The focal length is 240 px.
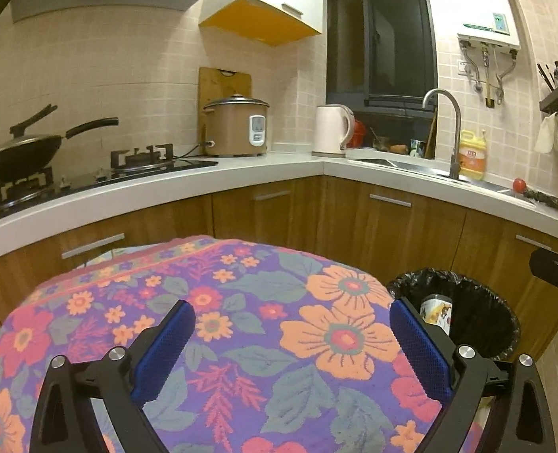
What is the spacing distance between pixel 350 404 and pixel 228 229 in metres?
0.536

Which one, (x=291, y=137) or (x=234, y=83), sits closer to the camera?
(x=234, y=83)

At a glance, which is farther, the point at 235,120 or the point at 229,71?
the point at 229,71

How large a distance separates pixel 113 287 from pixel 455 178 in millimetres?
1183

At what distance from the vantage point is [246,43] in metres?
1.074

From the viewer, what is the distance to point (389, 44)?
1050 mm

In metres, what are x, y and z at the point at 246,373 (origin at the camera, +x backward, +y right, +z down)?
(-0.183, -0.030, 0.127)

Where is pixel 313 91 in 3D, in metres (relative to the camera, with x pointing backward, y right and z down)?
(-1.286, 0.197, -0.805)

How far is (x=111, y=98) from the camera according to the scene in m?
0.713

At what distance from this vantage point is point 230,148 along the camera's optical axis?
35.18 inches

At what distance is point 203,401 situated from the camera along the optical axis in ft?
0.499

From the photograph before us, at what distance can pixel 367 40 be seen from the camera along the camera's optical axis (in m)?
1.100

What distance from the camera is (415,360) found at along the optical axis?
0.250ft

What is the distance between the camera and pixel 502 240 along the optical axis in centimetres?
47.8

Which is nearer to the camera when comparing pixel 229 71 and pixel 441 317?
pixel 441 317

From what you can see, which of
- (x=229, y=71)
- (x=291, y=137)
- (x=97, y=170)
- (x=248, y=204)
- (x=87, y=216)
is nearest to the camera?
(x=87, y=216)

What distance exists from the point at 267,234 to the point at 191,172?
12.50 inches

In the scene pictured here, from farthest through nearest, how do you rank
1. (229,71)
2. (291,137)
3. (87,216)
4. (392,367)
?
(291,137), (229,71), (87,216), (392,367)

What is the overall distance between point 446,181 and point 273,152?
839mm

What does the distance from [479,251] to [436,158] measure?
0.674 metres

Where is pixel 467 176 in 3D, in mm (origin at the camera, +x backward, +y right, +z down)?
(-860, 860, -238)

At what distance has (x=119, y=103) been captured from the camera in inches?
29.38

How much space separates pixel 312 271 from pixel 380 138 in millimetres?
1197
